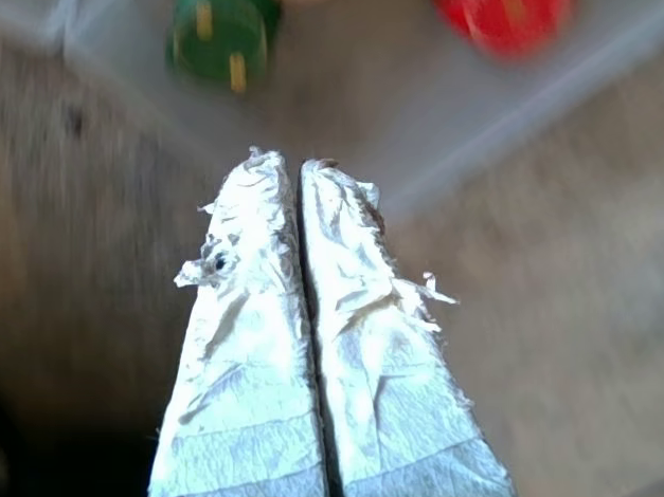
Is the camera closer to point [233, 12] than to point [473, 344]? Return a boolean.
true

distance from camera to point [248, 48]?
31.8 centimeters

Assess if point [517, 189] is at a larger distance from the camera than point [131, 50]. Return a boolean.
true

Can you tell how far point [607, 351] is from the camera?
54.9 centimeters

What's the depth to point [126, 39]?
36.2 centimeters

dist point [131, 50] to point [233, 12]?
8.9 centimeters

What is the true 3D distance from point [126, 39] to point [473, 344]?
33.2 centimeters

